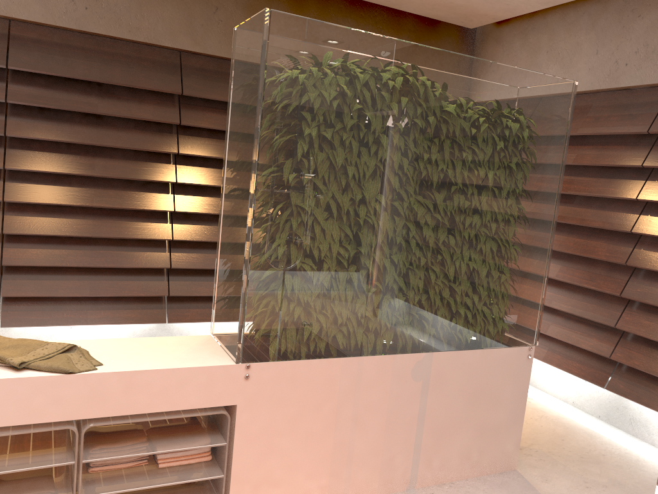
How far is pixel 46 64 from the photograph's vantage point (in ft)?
10.9

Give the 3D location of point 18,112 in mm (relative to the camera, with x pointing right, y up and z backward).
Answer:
(-1816, 785, -3339)

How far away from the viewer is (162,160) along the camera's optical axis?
3736 mm

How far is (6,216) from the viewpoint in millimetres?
3373

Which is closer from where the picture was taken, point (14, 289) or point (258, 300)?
point (258, 300)

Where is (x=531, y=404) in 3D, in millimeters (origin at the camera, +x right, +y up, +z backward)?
(1271, -989, -3572)

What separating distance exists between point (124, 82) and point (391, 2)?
6.08ft

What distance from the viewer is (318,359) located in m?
2.14

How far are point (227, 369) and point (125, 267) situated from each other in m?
2.05

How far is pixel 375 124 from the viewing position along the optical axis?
6.85ft

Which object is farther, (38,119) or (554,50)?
(554,50)

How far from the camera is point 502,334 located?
99.8 inches

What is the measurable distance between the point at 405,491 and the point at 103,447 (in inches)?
49.3

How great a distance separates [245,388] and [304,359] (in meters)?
0.24

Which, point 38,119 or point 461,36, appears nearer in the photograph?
point 38,119

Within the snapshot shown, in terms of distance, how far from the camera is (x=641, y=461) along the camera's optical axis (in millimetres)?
2937

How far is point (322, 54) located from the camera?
1953 mm

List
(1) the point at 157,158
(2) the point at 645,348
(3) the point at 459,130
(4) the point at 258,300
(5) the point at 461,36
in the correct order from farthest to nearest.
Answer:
(5) the point at 461,36 → (1) the point at 157,158 → (2) the point at 645,348 → (3) the point at 459,130 → (4) the point at 258,300

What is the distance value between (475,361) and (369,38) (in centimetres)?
142

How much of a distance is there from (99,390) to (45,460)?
0.90ft

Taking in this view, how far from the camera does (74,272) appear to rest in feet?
11.8

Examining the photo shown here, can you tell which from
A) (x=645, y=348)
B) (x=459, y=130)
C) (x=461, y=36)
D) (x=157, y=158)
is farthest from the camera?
(x=461, y=36)

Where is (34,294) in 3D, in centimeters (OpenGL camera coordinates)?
(-179, -29, -346)
